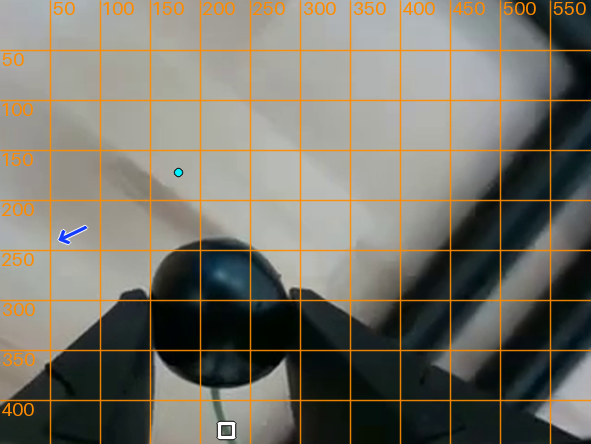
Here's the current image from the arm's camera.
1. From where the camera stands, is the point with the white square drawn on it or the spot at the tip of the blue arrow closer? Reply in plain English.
The spot at the tip of the blue arrow is the nearer one.
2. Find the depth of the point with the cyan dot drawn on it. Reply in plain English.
It's roughly 234mm from the lens.
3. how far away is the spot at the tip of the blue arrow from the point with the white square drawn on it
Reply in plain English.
Close to 110mm.
